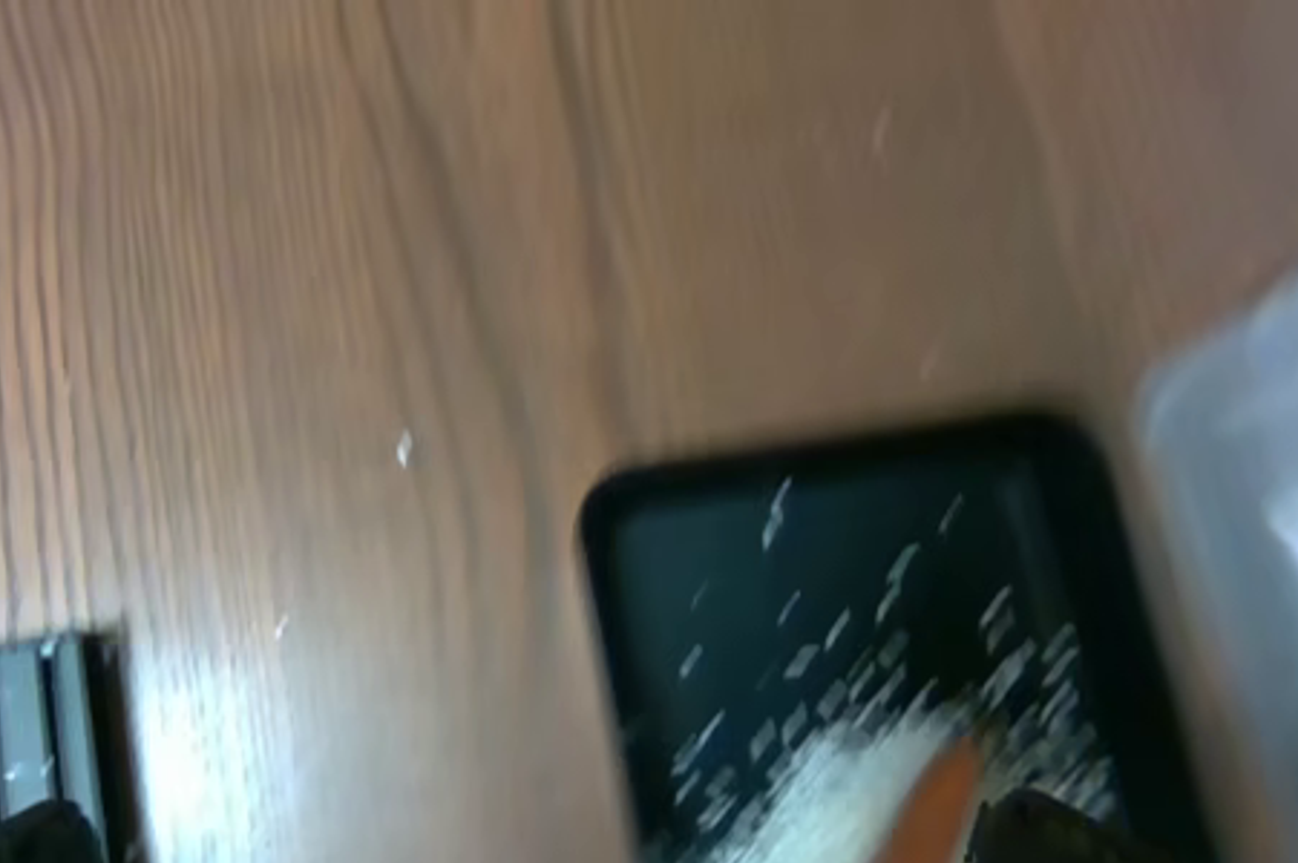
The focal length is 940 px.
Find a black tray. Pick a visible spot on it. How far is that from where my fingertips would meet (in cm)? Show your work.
Where the fingertips would meet: pixel (523, 849), depth ≈ 9.5 cm
Black tray: pixel (749, 545), depth ≈ 33.8 cm
Ahead = object depth - fingertip depth = 33.8 - 9.5 = 24.3 cm
Right of the fingertips ≈ 7.9 cm
Down from the fingertips ≈ -2.4 cm
Total distance = √(ahead² + right² + down²) = √(24.3² + 7.9² + (-2.4)²) = 25.7 cm
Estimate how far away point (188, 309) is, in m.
0.341
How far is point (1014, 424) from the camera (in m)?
0.326
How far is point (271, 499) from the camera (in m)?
0.331
